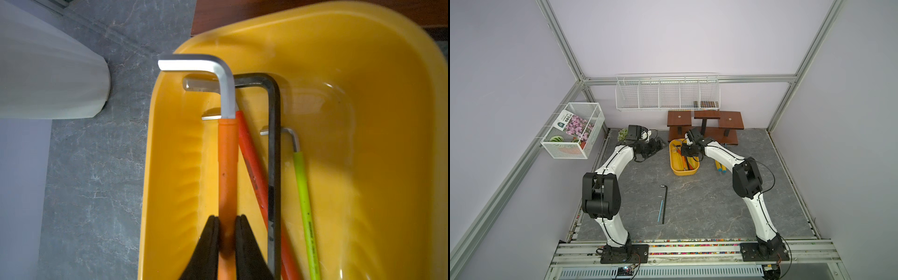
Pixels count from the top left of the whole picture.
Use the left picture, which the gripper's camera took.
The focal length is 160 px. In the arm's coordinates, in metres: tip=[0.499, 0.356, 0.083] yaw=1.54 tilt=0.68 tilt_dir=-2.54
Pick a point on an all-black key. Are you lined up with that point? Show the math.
All-black key: at (274, 157)
Going straight down, the gripper lands at: (253, 198)
Offset right in the picture ≈ 0.023 m
Offset up in the picture ≈ 0.039 m
Picture right, in the arm's axes = (cos(yaw), sin(yaw)) = (cos(1.54), sin(1.54)) = (0.031, 1.000)
Picture up, in the arm's axes = (-sin(yaw), cos(yaw)) = (-1.000, 0.031)
Move = offset right × picture right + offset up × picture up = 0.023 × (0.031, 1.000) + 0.039 × (-1.000, 0.031) = (-0.038, 0.024) m
Target = tip + move = (0.499, 0.356) + (-0.038, 0.024) = (0.461, 0.380) m
Length of the move = √((-0.038)² + 0.024²) = 0.045 m
Lined up (within 0.02 m)? 0.045 ≥ 0.02, so no
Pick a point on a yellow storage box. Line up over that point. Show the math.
Yellow storage box: at (388, 72)
Going straight down, the gripper lands at: (253, 198)
Offset right in the picture ≈ 0.084 m
Offset up in the picture ≈ 0.083 m
Picture right, in the arm's axes = (cos(yaw), sin(yaw)) = (cos(1.54), sin(1.54)) = (0.031, 1.000)
Picture up, in the arm's axes = (-sin(yaw), cos(yaw)) = (-1.000, 0.031)
Move = offset right × picture right + offset up × picture up = 0.084 × (0.031, 1.000) + 0.083 × (-1.000, 0.031) = (-0.080, 0.087) m
Target = tip + move = (0.499, 0.356) + (-0.080, 0.087) = (0.419, 0.443) m
Length of the move = √((-0.080)² + 0.087²) = 0.118 m
Lined up already (within 0.02 m)? 0.118 ≥ 0.02, so no
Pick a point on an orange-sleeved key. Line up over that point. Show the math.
Orange-sleeved key: at (228, 169)
Going straight down, the gripper lands at: (253, 198)
Offset right in the picture ≈ 0.009 m, ignoring height (the point only appears left of the landing spot because of the viewpoint)
Offset up in the picture ≈ 0.034 m
Picture right, in the arm's axes = (cos(yaw), sin(yaw)) = (cos(1.54), sin(1.54)) = (0.031, 1.000)
Picture up, in the arm's axes = (-sin(yaw), cos(yaw)) = (-1.000, 0.031)
Move = offset right × picture right + offset up × picture up = 0.009 × (0.031, 1.000) + 0.034 × (-1.000, 0.031) = (-0.034, 0.010) m
Target = tip + move = (0.499, 0.356) + (-0.034, 0.010) = (0.465, 0.366) m
Length of the move = √((-0.034)² + 0.010²) = 0.035 m
Lined up already (within 0.02 m)? 0.035 ≥ 0.02, so no
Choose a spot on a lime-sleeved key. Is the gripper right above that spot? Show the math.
Lime-sleeved key: at (304, 194)
Going straight down, the gripper lands at: (253, 198)
Offset right in the picture ≈ 0.044 m
Offset up in the picture ≈ 0.011 m
Picture right, in the arm's axes = (cos(yaw), sin(yaw)) = (cos(1.54), sin(1.54)) = (0.031, 1.000)
Picture up, in the arm's axes = (-sin(yaw), cos(yaw)) = (-1.000, 0.031)
Move = offset right × picture right + offset up × picture up = 0.044 × (0.031, 1.000) + 0.011 × (-1.000, 0.031) = (-0.010, 0.044) m
Target = tip + move = (0.499, 0.356) + (-0.010, 0.044) = (0.489, 0.400) m
Length of the move = √((-0.010)² + 0.044²) = 0.045 m
Lined up (within 0.02 m)? 0.045 ≥ 0.02, so no
